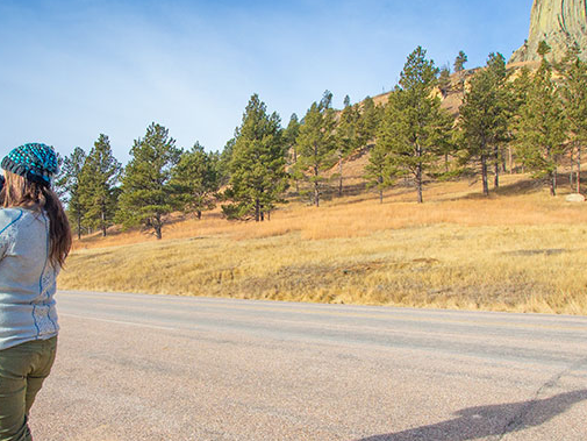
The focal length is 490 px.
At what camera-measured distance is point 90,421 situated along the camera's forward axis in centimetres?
417

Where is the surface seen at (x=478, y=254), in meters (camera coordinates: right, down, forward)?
(6.46, 1.27, 17.96)

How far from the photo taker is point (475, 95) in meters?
53.9

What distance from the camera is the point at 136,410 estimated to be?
444 cm

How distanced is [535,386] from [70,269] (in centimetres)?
3000

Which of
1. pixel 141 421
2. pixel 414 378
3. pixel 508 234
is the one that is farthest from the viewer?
pixel 508 234

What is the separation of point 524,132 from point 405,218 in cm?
2249

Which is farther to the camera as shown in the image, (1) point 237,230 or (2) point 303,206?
(2) point 303,206

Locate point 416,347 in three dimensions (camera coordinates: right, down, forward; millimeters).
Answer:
(1693, 1789, 6877)

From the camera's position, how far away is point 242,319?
9.99 metres

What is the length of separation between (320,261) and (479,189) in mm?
39560

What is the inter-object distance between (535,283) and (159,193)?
37.5 metres

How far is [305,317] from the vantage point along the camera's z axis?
10.2 meters

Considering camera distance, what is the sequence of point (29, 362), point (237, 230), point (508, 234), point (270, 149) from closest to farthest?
1. point (29, 362)
2. point (508, 234)
3. point (237, 230)
4. point (270, 149)

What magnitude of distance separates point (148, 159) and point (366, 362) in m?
42.8

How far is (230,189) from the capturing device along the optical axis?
48.0 meters

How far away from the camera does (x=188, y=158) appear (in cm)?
4775

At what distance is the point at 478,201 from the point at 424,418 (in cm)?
4233

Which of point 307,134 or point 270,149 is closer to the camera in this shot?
point 270,149

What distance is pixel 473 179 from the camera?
59.7 metres

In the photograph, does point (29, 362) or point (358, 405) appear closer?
point (29, 362)

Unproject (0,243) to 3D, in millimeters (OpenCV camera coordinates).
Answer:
(-1447, 115, 2283)

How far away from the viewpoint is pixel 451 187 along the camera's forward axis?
189ft
